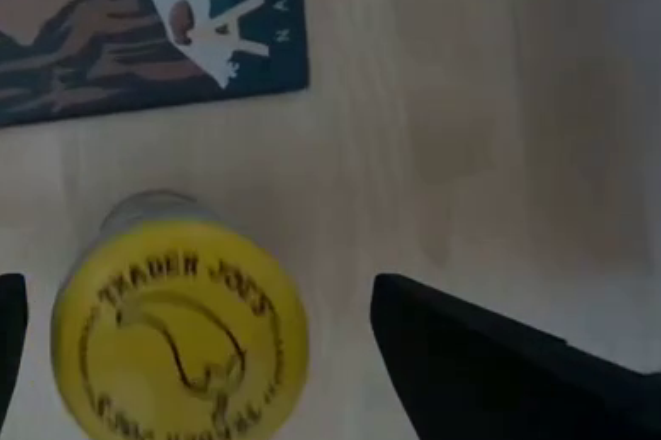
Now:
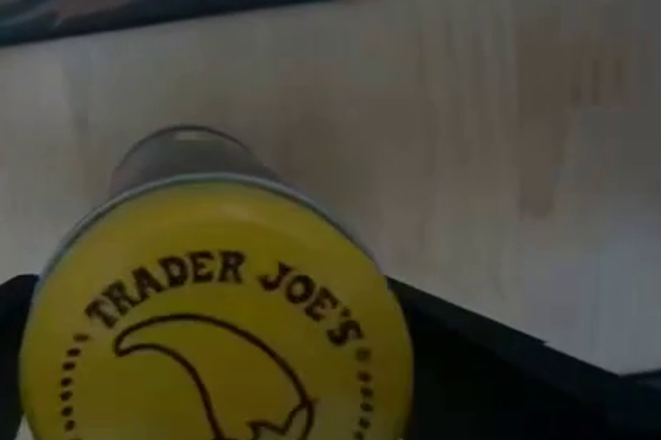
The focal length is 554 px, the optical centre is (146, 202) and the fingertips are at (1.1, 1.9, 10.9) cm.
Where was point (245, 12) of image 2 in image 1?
[202, 104]
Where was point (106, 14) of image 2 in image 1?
[94, 103]
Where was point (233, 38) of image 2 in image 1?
[193, 123]
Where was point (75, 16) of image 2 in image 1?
[70, 104]
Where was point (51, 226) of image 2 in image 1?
[46, 271]
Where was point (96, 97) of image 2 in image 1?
[84, 167]
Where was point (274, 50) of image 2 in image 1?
[225, 133]
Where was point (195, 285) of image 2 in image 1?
[168, 276]
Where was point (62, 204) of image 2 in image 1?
[55, 251]
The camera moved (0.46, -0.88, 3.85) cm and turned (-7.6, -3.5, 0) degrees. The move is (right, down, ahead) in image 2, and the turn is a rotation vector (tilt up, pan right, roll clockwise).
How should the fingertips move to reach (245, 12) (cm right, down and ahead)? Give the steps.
Match in image 1: (202, 104)
Lens distortion: small
Without the rotation = (202, 104) rotated by (7.6, 3.5, 0) degrees = (239, 25)
Disparity in y = 25 − 12 = 13 px
Pixels from centre = 25 − 202 = -177 px
Depth = (focal length × move down − pixels from centre × move ahead) ÷ disparity = (554 × (-0.88) − (-177) × 3.85) ÷ 13 = (-487.52 − (-681.45)) ÷ 13 = 193.93 ÷ 13 = 14.9 cm
Right of the camera = (x − centre x) × depth ÷ focal length = (245 − 146) × 14.9 ÷ 554 = 2.7 cm
Down from the camera = (y − centre y) × depth ÷ focal length = (12 − 202) × 14.9 ÷ 554 = -5.1 cm
Offset = (right, down, depth) − fingertips = (2.7, -5.1, 14.9) − (1.1, 1.9, 10.9) = (1.6, -7.0, 4.0) cm
Would the fingertips close on that exact spot? no
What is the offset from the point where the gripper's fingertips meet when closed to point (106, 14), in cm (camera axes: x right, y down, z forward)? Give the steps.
Match in image 1: (94, 103)
Lens distortion: small
Without the rotation = (94, 103) rotated by (7.6, 3.5, 0) degrees = (127, 25)
Disparity in x = 127 − 106 = 21 px
Pixels from centre = 127 − 146 = -19 px
Depth = (focal length × move right − pixels from centre × move ahead) ÷ disparity = (554 × 0.46 − (-19) × 3.85) ÷ 21 = (254.84 − (-73.15)) ÷ 21 = 327.99 ÷ 21 = 15.6 cm
Right of the camera = (x − centre x) × depth ÷ focal length = (106 − 146) × 15.6 ÷ 554 = -1.1 cm
Down from the camera = (y − centre y) × depth ÷ focal length = (14 − 202) × 15.6 ÷ 554 = -5.3 cm
Offset = (right, down, depth) − fingertips = (-1.1, -5.3, 15.6) − (1.1, 1.9, 10.9) = (-2.2, -7.2, 4.7) cm
Would the fingertips close on that exact spot? no
